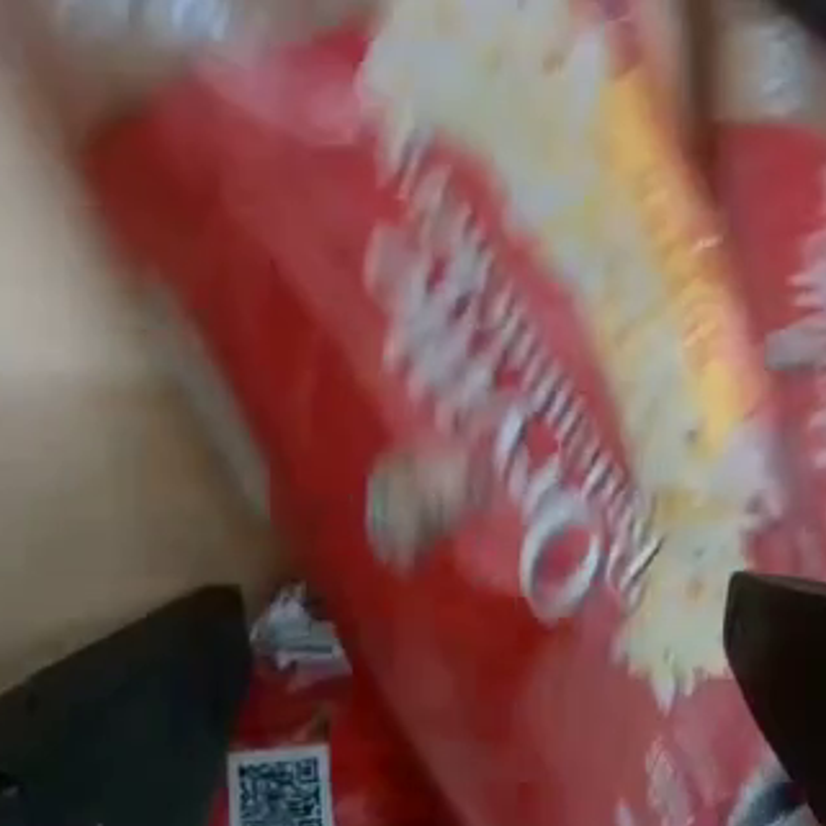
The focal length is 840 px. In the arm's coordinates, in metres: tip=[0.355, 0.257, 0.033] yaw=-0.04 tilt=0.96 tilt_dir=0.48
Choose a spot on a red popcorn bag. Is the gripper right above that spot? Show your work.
Red popcorn bag: at (562, 438)
Spot straight below the gripper: (477, 617)
Gap right in the image ≈ 0.010 m
Gap up in the image ≈ 0.024 m
Image right, in the arm's axes = (cos(yaw), sin(yaw)) = (cos(-0.04), sin(-0.04)) = (0.999, -0.040)
Image up, in the arm's axes = (-sin(yaw), cos(yaw)) = (0.040, 0.999)
Move = gap right * image right + gap up * image up = 0.010 * (0.999, -0.040) + 0.024 * (0.040, 0.999) = (0.011, 0.024) m
New position = tip + move = (0.355, 0.257) + (0.011, 0.024) = (0.366, 0.281) m
Length of the move = sqrt(0.011^2 + 0.024^2) = 0.026 m
Lined up (within 0.02 m)? 0.026 >= 0.02, so no
